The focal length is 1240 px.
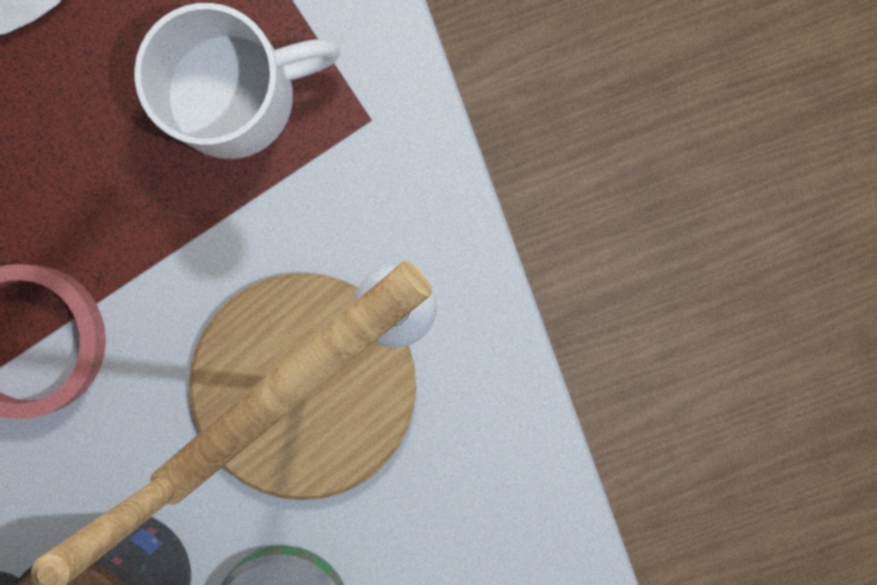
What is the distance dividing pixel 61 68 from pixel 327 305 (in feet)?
0.742

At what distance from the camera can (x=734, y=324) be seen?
1.406 metres

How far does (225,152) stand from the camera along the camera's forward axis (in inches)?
29.42

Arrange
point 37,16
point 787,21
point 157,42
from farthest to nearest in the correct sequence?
point 787,21 → point 37,16 → point 157,42

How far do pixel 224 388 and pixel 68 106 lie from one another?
0.204m

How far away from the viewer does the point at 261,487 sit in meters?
0.772

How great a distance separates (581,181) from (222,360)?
719 millimetres

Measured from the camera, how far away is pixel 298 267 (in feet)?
2.578

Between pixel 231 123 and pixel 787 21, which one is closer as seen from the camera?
pixel 231 123

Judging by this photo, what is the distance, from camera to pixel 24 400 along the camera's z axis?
78.0cm

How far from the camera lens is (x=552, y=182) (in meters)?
1.405

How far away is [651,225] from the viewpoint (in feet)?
4.611

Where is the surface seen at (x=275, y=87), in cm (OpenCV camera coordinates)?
(-9.3, -11.7, 70.8)

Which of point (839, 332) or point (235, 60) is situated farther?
point (839, 332)

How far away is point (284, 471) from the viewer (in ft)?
2.534

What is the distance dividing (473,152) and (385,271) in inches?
13.10

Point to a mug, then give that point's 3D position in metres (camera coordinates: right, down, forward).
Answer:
(221, 79), at (-0.136, -0.134, 0.780)

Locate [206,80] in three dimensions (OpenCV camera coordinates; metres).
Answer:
(-0.145, -0.133, 0.780)
